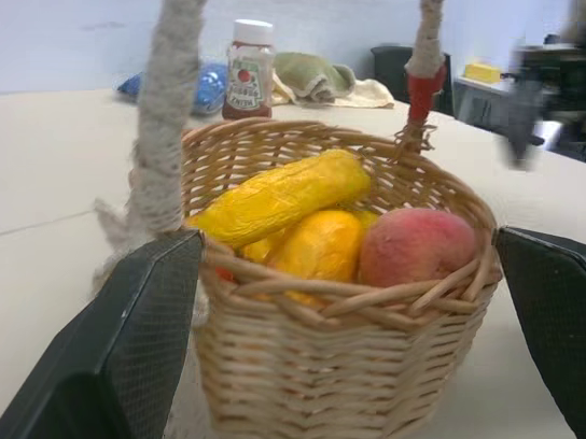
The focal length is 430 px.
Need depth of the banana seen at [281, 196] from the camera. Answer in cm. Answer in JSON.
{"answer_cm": 23.7}
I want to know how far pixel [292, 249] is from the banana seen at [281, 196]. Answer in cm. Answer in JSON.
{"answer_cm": 3.1}
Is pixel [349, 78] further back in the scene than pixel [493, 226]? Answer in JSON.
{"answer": true}
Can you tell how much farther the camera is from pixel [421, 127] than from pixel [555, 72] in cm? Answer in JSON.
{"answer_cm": 9.0}
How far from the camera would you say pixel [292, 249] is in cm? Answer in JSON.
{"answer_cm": 22.7}
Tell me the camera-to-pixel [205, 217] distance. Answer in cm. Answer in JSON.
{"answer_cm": 23.3}
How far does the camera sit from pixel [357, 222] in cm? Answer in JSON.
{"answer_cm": 24.0}
